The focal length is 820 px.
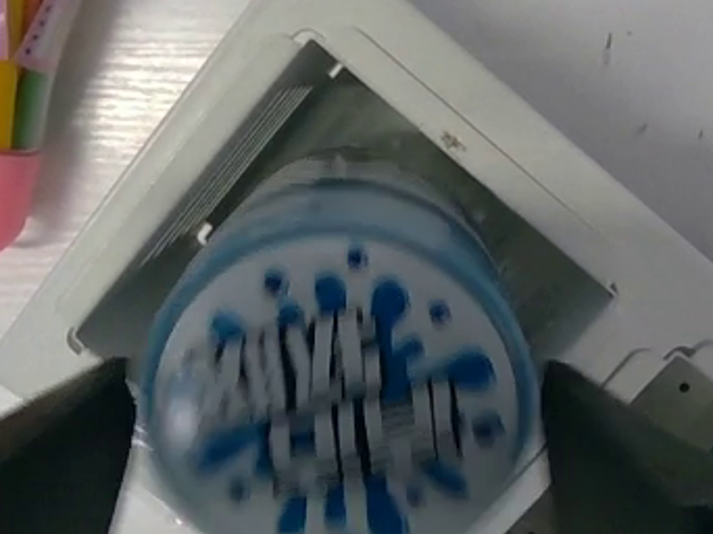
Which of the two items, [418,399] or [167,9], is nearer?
[418,399]

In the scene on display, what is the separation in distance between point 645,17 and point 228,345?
214 mm

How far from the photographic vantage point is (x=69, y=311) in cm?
15.8

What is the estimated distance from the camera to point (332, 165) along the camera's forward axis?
0.14 metres

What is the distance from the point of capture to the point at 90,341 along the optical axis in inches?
6.31

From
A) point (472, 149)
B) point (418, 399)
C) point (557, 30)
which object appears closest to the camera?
point (418, 399)

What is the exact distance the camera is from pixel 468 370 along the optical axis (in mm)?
110

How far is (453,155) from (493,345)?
0.162 ft

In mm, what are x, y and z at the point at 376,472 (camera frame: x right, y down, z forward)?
(3, 28, 111)

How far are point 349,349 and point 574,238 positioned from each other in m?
0.06

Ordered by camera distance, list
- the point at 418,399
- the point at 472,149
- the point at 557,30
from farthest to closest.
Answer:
the point at 557,30 → the point at 472,149 → the point at 418,399

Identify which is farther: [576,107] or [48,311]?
[576,107]

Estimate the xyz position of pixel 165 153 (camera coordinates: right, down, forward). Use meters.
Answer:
(-0.035, -0.021, 0.151)

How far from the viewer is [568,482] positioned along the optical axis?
125 mm

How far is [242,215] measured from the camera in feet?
0.40

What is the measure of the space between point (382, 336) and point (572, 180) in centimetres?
6.0

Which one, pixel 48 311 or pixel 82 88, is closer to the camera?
pixel 48 311

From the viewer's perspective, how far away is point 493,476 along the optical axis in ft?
0.37

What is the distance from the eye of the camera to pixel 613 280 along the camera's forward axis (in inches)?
5.98

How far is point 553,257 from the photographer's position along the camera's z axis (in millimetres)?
154

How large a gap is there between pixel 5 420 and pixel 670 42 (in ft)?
0.78

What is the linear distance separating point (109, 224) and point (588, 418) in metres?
0.09

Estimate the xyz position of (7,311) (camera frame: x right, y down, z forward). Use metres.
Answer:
(-0.125, 0.016, 0.292)
